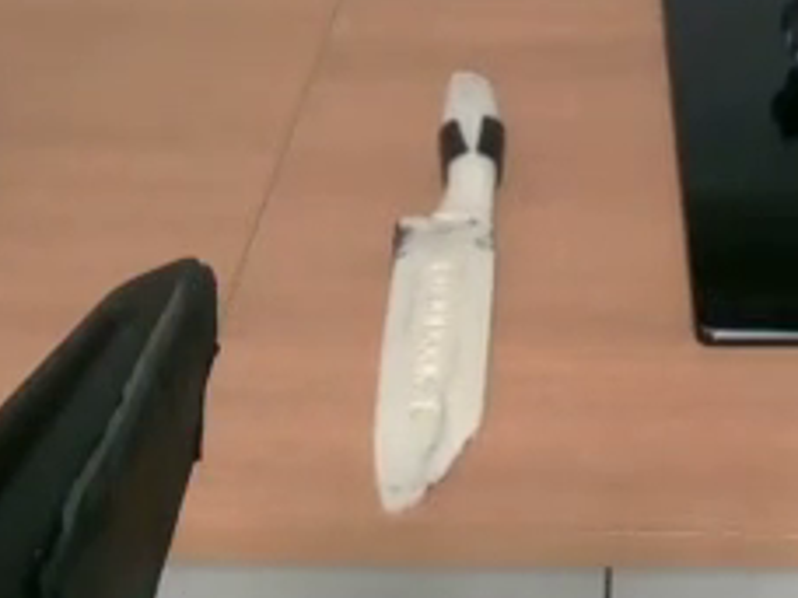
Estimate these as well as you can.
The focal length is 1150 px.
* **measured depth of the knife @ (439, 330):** 43.5 centimetres
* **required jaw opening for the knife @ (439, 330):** 4.0 centimetres
